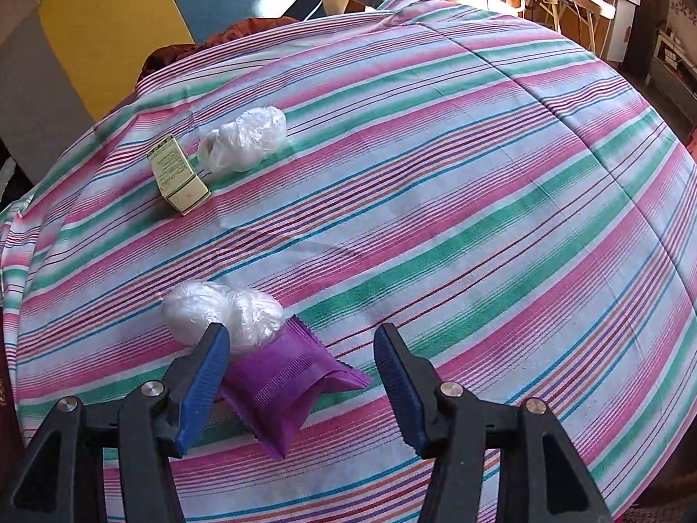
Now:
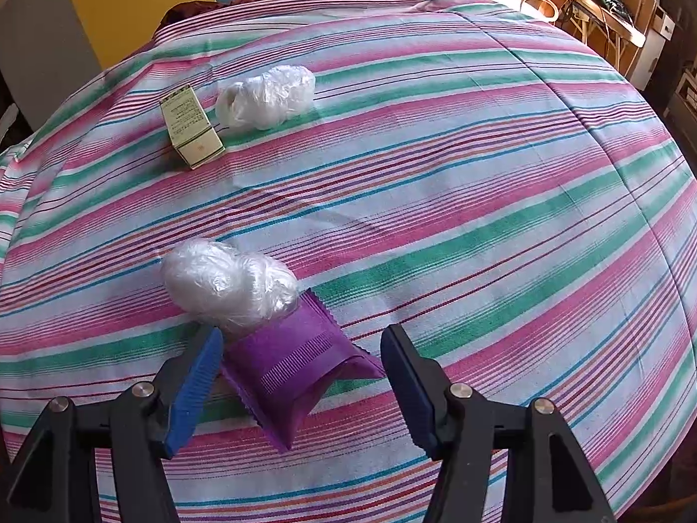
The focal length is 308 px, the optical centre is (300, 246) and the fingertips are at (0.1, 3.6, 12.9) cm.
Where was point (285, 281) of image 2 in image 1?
[271, 310]
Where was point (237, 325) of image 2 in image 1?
[232, 353]
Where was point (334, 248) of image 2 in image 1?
[315, 275]
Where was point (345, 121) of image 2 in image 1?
[318, 153]
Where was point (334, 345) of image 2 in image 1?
[315, 363]
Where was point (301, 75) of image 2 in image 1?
[271, 116]
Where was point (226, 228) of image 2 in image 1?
[218, 267]
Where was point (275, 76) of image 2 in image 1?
[247, 120]
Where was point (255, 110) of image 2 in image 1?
[233, 155]
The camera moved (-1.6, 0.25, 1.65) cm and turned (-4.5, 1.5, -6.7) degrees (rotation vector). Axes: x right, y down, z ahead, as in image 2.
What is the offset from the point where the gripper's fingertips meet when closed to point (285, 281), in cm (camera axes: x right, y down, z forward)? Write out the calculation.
In image 1: (271, 310)
Lens distortion: small
Corrected for the turn = (271, 310) rotated by (4.5, -1.5, 6.7) degrees = (257, 281)
Disparity in x = 257 - 285 = -28 px
Pixels from centre = 257 - 300 = -43 px
Depth = (focal length * move right - pixels from centre * move ahead) / disparity = (308 * (-1.6) - (-43) * 1.65) / (-28) = (-492.8 - (-70.95)) / (-28) = -421.85 / (-28) = 15.1 cm
Right of the camera = (x - centre x) * depth / focal length = (285 - 300) * 15.1 / 308 = -0.7 cm
Down from the camera = (y - centre y) * depth / focal length = (281 - 246) * 15.1 / 308 = 1.7 cm
From the fingertips = (right, down, depth) - fingertips = (-0.7, 1.7, 15.1) - (0.1, 3.6, 12.9) = (-0.8, -1.9, 2.2) cm
Would the fingertips close on that exact spot? no
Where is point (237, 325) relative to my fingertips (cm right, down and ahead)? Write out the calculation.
In image 1: (232, 353)
Lens distortion: too large to triangulate
Estimated depth ≈ 13.6 cm
Right of the camera ≈ -2.9 cm
Down from the camera ≈ 3.6 cm
From the fingertips = (right, down, depth) - fingertips = (-2.9, 3.6, 13.6) - (0.1, 3.6, 12.9) = (-3.0, 0.0, 0.7) cm
Would the fingertips close on that exact spot? maybe
